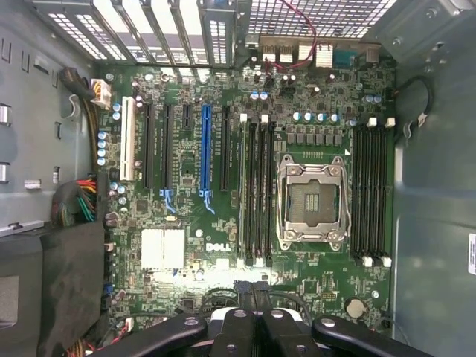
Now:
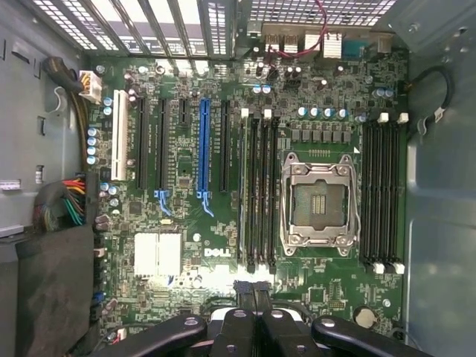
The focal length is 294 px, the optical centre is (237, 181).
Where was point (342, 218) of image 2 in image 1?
[334, 215]
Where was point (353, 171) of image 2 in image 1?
[344, 171]
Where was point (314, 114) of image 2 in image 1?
[307, 118]
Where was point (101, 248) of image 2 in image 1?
[110, 243]
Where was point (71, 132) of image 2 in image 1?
[83, 135]
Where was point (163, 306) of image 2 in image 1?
[167, 296]
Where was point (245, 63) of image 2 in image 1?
[243, 71]
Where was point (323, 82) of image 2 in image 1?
[316, 89]
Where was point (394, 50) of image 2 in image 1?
[382, 59]
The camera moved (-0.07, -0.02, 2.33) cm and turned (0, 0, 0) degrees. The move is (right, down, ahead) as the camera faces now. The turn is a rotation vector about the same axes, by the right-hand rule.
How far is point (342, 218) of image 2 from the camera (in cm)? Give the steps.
In image 1: (334, 215)
Lens distortion: small
With the camera's turn undone = (334, 215) rotated by (0, 0, 0) degrees = (334, 215)
Parallax in x = 334 − 342 = -8 px, too small to triangulate
Depth ≈ 29.9 cm
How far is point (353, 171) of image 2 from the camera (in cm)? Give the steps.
In image 1: (344, 171)
Lens distortion: small
With the camera's turn undone = (344, 171) rotated by (0, 0, 0) degrees = (344, 171)
Parallax in x = 344 − 353 = -9 px, too small to triangulate
Depth ≈ 30.1 cm
